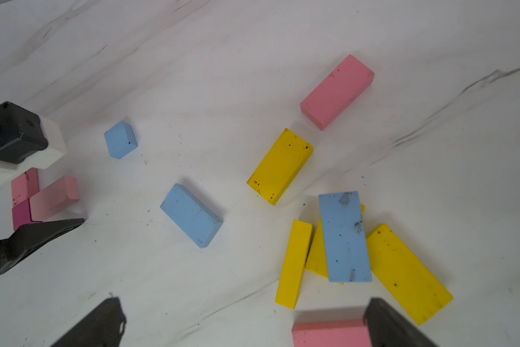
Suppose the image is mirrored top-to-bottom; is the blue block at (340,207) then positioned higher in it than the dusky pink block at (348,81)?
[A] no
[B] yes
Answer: [B] yes
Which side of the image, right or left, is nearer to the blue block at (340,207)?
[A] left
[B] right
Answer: [B] right
